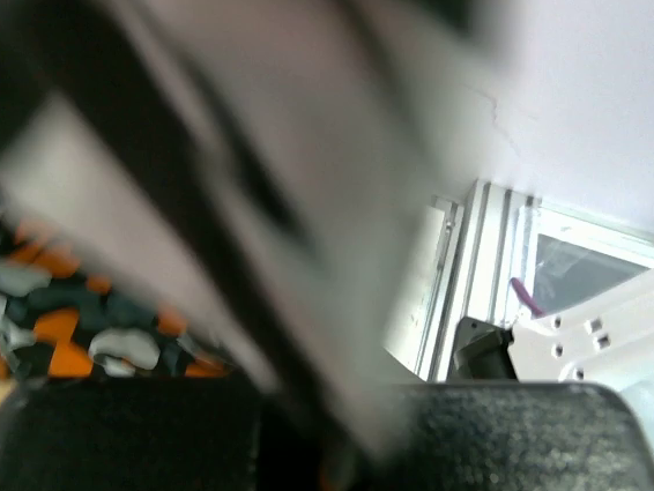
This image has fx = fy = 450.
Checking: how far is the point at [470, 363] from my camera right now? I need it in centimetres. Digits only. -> 34.6
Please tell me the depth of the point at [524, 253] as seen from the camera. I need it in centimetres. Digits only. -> 55.1
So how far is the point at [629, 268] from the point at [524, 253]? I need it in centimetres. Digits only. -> 13.7
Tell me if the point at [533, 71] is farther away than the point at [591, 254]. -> no
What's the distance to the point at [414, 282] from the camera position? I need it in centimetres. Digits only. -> 52.4
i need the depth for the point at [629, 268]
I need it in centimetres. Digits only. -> 55.7
